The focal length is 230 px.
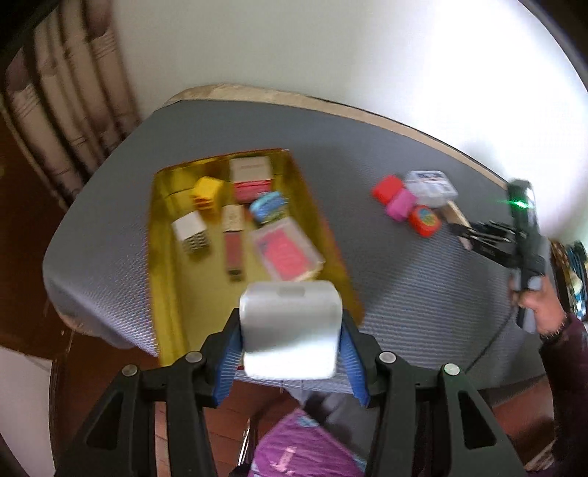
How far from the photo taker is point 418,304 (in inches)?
10.01

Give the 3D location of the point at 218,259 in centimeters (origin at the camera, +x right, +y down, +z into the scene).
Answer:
(-8.4, 0.8, 25.0)

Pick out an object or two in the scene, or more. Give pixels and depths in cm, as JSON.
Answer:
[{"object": "white block", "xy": [191, 230], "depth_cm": 22.1}, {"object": "pale carton", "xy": [252, 172], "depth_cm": 25.6}, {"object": "pink card", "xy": [287, 247], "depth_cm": 24.0}, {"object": "gold-lined toffee box", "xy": [161, 264], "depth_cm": 21.0}, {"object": "slim pinkish stick", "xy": [233, 252], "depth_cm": 22.9}, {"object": "yellow block", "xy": [207, 194], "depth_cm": 24.6}]

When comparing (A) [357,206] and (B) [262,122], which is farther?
(B) [262,122]

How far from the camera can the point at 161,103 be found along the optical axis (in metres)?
0.531

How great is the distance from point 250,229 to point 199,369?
0.203m

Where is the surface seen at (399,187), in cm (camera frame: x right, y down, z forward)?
(17.1, -10.5, 32.4)

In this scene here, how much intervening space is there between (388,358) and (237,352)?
2.61 inches

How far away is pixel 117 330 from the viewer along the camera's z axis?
0.697 feet

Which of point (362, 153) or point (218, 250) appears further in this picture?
point (362, 153)

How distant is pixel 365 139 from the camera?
403 millimetres

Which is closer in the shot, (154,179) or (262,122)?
(154,179)

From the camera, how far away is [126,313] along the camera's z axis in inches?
8.31

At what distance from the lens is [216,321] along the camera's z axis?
0.721 feet

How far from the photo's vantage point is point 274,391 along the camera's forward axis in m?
0.664

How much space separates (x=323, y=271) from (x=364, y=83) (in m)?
0.514

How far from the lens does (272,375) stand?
0.360 ft

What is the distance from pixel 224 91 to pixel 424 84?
0.514 m
